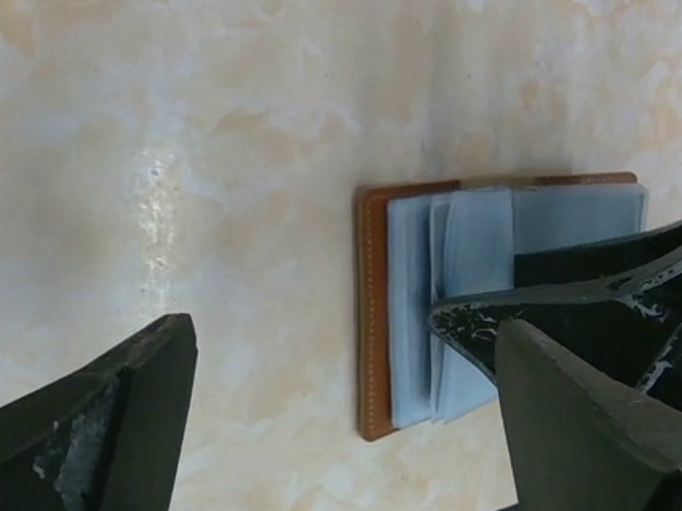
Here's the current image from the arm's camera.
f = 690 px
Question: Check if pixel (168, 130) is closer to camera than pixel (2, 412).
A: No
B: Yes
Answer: A

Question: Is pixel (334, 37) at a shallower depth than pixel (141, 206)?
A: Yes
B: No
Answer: B

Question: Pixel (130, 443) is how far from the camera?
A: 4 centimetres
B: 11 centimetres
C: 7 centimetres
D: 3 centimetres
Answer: B

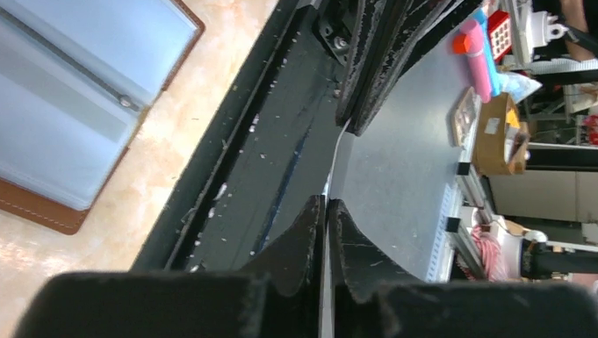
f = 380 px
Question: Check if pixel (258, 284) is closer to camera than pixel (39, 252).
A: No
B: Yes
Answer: B

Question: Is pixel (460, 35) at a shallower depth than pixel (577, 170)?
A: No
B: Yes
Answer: B

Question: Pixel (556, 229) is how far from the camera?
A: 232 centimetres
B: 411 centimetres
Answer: B

